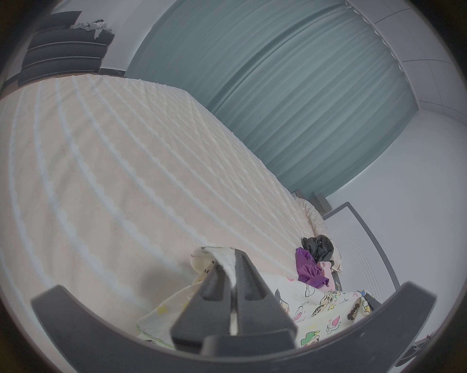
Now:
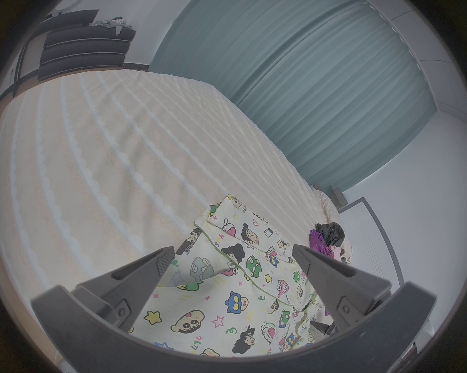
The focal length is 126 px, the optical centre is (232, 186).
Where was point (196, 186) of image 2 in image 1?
[137, 221]
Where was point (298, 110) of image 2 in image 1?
[277, 117]
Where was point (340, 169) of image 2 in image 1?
[322, 175]
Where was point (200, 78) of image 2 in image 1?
[176, 84]
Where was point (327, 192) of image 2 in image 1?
[310, 199]
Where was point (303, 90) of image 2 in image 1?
[282, 96]
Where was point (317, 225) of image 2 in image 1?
[303, 240]
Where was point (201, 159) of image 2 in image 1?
[149, 181]
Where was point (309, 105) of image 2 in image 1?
[288, 111]
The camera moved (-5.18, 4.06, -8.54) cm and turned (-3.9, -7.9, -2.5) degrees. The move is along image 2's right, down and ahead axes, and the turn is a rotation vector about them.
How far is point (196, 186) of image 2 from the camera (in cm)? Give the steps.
Match in image 1: (137, 221)
Lens distortion: too large to triangulate
Estimated depth ≈ 28.4 cm
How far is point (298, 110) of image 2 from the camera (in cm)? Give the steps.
Match in image 1: (277, 117)
Lens distortion: too large to triangulate
Estimated depth ≈ 109.6 cm
